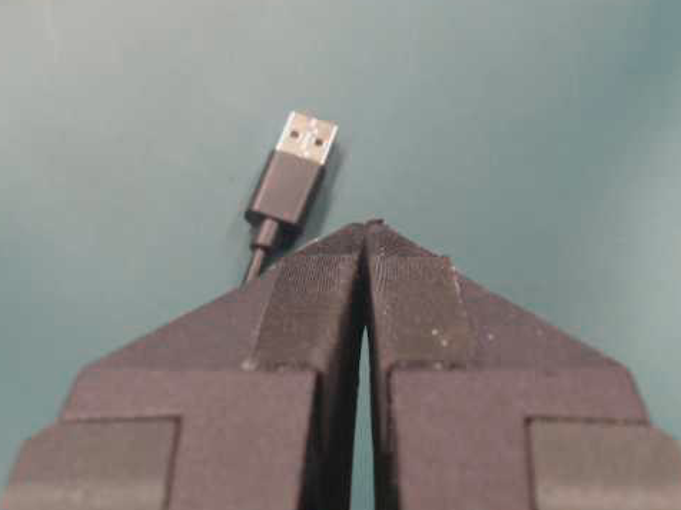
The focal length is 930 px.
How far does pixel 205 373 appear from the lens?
87 mm

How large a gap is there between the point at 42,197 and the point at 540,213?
11.7cm

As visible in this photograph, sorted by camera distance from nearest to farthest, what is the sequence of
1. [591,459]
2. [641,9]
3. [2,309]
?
[591,459], [2,309], [641,9]

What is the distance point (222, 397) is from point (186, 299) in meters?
0.126

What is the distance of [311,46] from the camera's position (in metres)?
0.236

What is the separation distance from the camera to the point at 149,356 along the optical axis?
0.303ft

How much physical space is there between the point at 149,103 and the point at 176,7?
0.029 m

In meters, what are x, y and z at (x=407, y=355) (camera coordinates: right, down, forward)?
(0.007, 0.010, 0.094)

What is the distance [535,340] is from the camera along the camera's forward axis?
0.097m

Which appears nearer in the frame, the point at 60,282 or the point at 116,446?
the point at 116,446

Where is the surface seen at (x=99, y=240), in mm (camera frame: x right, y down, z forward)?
(-54, -3, 211)

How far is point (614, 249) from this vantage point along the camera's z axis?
224 millimetres

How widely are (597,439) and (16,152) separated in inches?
6.78

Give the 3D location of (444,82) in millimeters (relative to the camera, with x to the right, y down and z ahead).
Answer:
(27, -44, 237)

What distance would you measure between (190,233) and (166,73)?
0.043 metres

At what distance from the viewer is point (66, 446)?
0.077m

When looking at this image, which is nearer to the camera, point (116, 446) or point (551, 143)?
point (116, 446)

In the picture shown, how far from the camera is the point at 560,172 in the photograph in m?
0.230

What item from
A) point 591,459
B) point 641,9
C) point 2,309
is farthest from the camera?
point 641,9

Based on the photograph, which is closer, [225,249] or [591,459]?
[591,459]

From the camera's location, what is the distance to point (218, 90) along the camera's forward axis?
22.8cm

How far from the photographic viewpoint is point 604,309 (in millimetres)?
217

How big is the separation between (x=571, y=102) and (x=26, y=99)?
0.135 m
